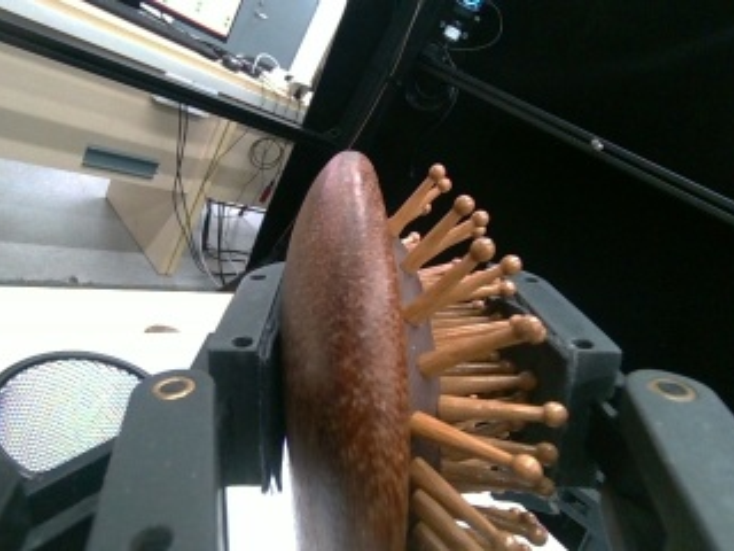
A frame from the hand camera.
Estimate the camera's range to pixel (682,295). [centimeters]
around 108.5 cm
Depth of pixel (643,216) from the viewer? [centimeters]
around 112.4 cm
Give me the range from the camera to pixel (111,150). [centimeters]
around 135.7 cm
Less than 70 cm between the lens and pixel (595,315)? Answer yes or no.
no
